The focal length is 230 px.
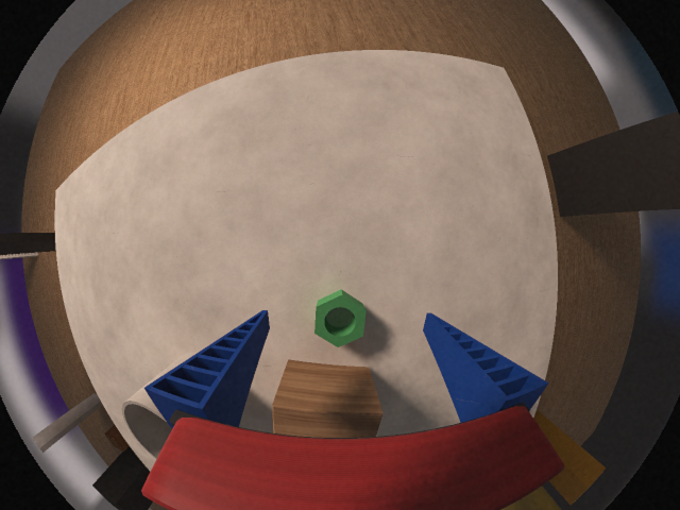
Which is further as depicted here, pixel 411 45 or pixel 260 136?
pixel 411 45

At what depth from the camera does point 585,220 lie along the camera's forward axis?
1075 mm

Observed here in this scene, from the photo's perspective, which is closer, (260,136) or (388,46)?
(260,136)

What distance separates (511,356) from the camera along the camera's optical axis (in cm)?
20.3

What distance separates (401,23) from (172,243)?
6.017 feet

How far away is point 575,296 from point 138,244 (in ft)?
7.60

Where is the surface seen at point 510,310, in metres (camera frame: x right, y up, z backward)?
(0.189, -0.062, -0.199)

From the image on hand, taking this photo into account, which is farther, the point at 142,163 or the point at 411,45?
the point at 411,45

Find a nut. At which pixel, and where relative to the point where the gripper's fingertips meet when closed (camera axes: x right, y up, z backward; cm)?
(345, 330), offset (0.0, -2.2, -5.2)

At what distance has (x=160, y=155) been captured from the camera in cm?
17.6

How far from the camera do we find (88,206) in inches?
6.80

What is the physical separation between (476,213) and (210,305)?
0.878ft

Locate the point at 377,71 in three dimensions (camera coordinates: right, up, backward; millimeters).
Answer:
(39, 188, -180)

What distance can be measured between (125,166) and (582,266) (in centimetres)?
241.2

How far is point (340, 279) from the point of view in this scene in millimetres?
190

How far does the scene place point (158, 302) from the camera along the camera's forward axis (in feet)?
0.61

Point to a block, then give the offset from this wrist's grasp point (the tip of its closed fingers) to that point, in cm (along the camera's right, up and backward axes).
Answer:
(326, 402), offset (-1.4, -6.3, -0.8)

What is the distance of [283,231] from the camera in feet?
0.61

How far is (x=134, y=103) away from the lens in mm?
904
